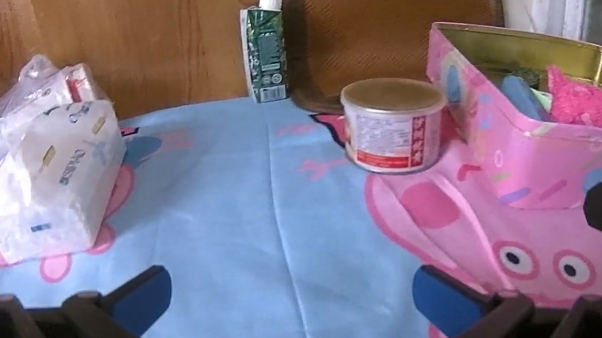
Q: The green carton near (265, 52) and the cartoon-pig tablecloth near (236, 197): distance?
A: 22.9cm
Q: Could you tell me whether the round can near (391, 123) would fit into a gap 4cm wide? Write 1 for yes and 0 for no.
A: 0
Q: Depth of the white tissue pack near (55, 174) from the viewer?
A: 22.7cm
